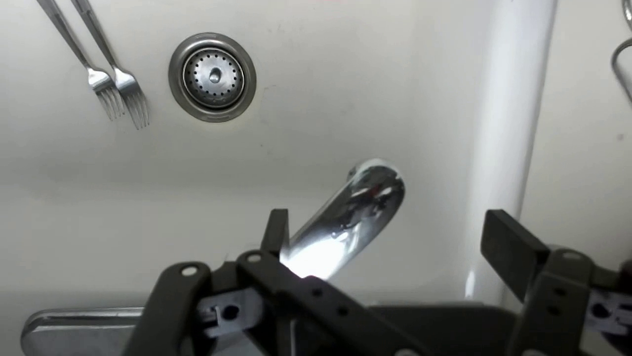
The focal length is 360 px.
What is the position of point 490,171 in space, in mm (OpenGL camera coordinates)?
(152, 7, -321)

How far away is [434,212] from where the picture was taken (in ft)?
1.291

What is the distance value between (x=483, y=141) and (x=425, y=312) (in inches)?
10.41

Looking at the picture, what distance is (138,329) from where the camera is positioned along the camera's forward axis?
0.086m

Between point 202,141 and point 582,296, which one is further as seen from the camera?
point 202,141

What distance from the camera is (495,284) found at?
0.332 m

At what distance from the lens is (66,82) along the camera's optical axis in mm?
463

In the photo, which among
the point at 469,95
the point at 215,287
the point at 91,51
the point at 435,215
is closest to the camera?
the point at 215,287

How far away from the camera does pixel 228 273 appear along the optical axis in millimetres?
115

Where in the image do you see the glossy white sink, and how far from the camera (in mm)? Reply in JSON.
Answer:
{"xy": [370, 89], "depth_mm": 492}

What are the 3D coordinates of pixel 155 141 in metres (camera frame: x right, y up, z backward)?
(-0.222, 0.053, -0.493)

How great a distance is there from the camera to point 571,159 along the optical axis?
32.2 cm

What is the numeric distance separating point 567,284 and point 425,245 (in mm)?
304

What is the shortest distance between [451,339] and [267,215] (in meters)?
0.454

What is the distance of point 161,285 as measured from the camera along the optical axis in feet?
0.334

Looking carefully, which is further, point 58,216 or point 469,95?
point 58,216

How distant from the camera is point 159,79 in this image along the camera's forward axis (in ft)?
1.566

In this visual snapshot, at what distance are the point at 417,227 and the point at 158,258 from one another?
36.7 centimetres

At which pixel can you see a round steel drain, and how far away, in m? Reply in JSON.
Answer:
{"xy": [213, 74], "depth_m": 0.484}
